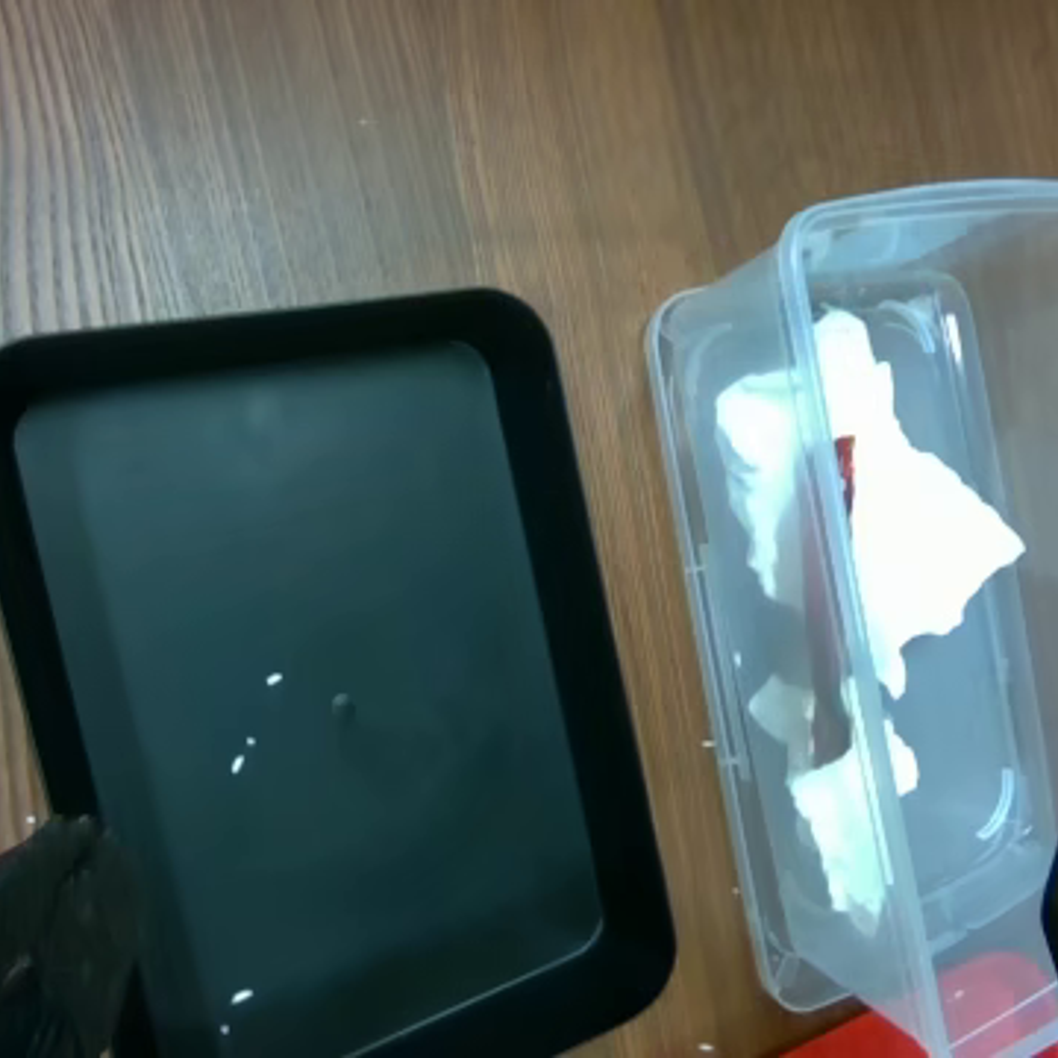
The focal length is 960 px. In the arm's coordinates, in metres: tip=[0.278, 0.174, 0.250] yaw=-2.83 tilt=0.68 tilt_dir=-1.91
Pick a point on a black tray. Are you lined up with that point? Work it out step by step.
Black tray: at (280, 495)
Going straight down, the gripper lands at: (250, 672)
Gap right in the picture ≈ 0.009 m
Gap up in the picture ≈ 0.062 m
Picture right, in the arm's axes = (cos(yaw), sin(yaw)) = (cos(-2.83), sin(-2.83)) = (-0.952, -0.307)
Picture up, in the arm's axes = (-sin(yaw), cos(yaw)) = (0.307, -0.952)
Move = gap right · picture right + gap up · picture up = 0.009 · (-0.952, -0.307) + 0.062 · (0.307, -0.952) = (0.010, -0.062) m
Goal = tip + move = (0.278, 0.174) + (0.010, -0.062) = (0.288, 0.112) m
Distance to move = √(0.010² + (-0.062)²) = 0.063 m
Lined up (within 0.02 m)? 0.063 ≥ 0.02, so no
